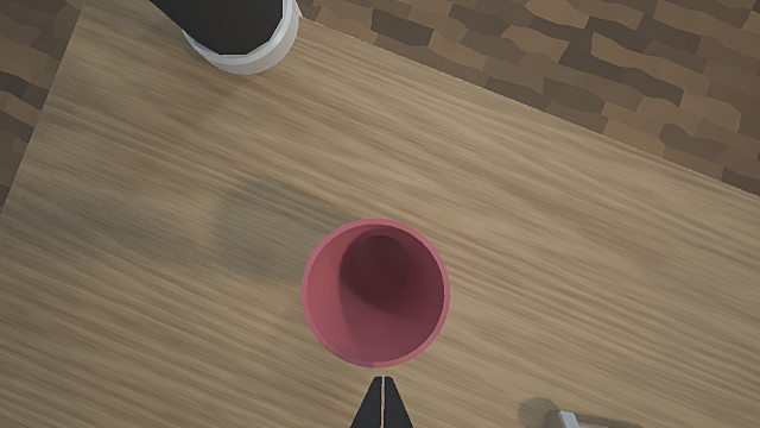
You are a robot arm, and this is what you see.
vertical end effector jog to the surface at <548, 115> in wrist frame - Up: 6 inches
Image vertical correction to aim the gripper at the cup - Up
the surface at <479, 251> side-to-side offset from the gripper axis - Right: 3 inches
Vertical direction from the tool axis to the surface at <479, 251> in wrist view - Up
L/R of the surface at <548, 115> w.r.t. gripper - Right
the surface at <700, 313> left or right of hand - Right
